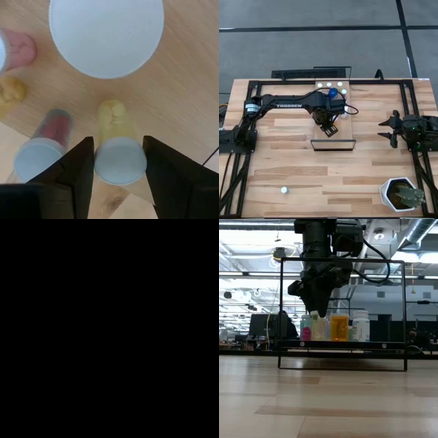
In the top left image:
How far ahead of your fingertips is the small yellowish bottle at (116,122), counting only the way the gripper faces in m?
0.012 m.

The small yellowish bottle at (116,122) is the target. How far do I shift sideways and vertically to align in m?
Left 0.000 m, then up 0.009 m.

